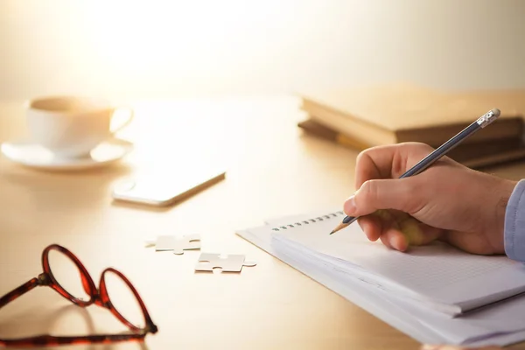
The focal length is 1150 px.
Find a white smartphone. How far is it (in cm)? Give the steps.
Pixel: (164, 188)
Edge pixels: (112, 196), (225, 177)
Size in the image = sqrt((225 - 112)**2 + (196 - 177)**2) = 115 px
Real size ~ 11.8 cm
Distance from the camera = focal length * real size / size in the image = 1150 * 11.8 / 115 = 118.0 cm
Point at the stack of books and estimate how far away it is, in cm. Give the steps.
Pixel: (419, 120)
Edge pixels: (302, 108), (522, 127)
Size in the image = sqrt((522 - 302)**2 + (127 - 108)**2) = 221 px
Real size ~ 25.9 cm
Distance from the camera = focal length * real size / size in the image = 1150 * 25.9 / 221 = 134.8 cm
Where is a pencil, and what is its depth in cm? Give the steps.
Pixel: (438, 154)
Edge pixels: (330, 233), (498, 110)
Size in the image = sqrt((498 - 330)**2 + (233 - 110)**2) = 208 px
Real size ~ 18.1 cm
Distance from the camera = focal length * real size / size in the image = 1150 * 18.1 / 208 = 100.1 cm
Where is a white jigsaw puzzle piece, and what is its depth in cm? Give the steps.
Pixel: (222, 262)
Edge pixels: (197, 262), (256, 263)
Size in the image = sqrt((256 - 197)**2 + (263 - 262)**2) = 59 px
Real size ~ 5.2 cm
Distance from the camera = focal length * real size / size in the image = 1150 * 5.2 / 59 = 101.4 cm
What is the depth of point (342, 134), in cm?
139.8
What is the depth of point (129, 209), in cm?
113.5
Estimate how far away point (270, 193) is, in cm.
118.0
